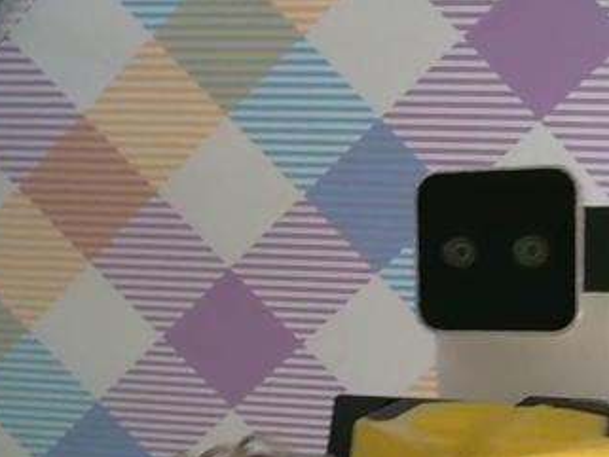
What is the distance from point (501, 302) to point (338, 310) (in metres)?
0.439

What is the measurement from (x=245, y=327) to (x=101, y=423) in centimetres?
16.4

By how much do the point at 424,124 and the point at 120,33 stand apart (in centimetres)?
25.7

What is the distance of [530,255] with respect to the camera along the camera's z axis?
18.3 centimetres

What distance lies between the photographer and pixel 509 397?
186 millimetres

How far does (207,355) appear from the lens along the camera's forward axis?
2.126ft

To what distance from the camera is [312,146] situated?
611 mm

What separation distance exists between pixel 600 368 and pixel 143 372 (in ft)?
1.756

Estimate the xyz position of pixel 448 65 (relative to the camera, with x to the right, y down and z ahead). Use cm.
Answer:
(11.2, -12.5, 58.1)

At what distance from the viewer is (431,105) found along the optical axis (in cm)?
58.7

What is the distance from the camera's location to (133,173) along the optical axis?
64.7 cm

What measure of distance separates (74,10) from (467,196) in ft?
1.751

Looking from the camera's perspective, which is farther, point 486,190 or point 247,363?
point 247,363

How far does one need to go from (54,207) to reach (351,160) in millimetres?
260

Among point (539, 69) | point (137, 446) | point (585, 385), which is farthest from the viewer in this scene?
point (137, 446)

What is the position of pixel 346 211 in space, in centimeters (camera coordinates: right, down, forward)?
(3.5, -1.3, 61.0)

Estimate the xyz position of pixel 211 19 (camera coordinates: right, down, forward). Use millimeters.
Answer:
(-72, -164, 620)

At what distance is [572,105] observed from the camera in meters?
0.562

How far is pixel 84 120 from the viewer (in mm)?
651

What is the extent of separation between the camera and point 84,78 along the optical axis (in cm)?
64.8

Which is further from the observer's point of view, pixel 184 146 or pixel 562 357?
pixel 184 146

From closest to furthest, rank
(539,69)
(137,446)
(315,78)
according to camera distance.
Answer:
(539,69) → (315,78) → (137,446)

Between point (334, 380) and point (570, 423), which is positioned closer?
point (570, 423)
